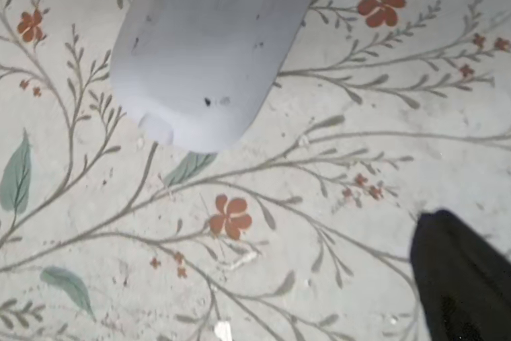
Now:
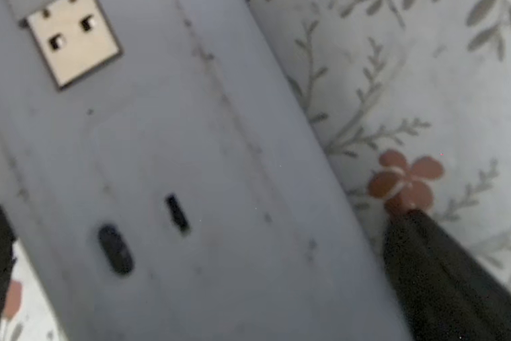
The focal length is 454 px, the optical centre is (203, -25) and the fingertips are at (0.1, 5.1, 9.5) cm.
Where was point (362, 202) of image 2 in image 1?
[353, 17]
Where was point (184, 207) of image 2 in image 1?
out of view
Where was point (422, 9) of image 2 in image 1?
out of view
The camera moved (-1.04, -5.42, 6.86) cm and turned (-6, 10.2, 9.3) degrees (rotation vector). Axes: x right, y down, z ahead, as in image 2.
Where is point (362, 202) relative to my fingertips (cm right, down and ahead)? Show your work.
Same point in image 1: (353, 17)
Lens distortion: small
With the camera's turn undone = (353, 17) rotated by (6, -10.2, -9.3) degrees = (268, -49)
Parallax in y = -49 - 202 = -251 px
Pixels from centre = -49 - (-25) = -24 px
Depth = (focal length · move down - pixels from centre · move ahead) / parallax = (454 · (-5.42) - (-24) · 6.86) / (-251) = (-2460.68 - (-164.64)) / (-251) = -2296.04 / (-251) = 9.1 cm
Right of the camera ≈ 3.2 cm
Down from the camera ≈ 4.3 cm
Offset = (right, down, depth) - fingertips = (3.2, 4.3, 9.1) - (0.1, 5.1, 9.5) = (3.1, -0.8, -0.4) cm
Between the fingers? maybe
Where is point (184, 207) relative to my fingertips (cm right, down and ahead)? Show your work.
Same point in image 1: out of view, so can't triangulate
Depth ≈ 7.2 cm
Right of the camera ≈ -0.3 cm
Down from the camera ≈ 3.4 cm
Offset = (right, down, depth) - fingertips = (-0.3, 3.4, 7.2) - (0.1, 5.1, 9.5) = (-0.4, -1.7, -2.3) cm
Between the fingers? no
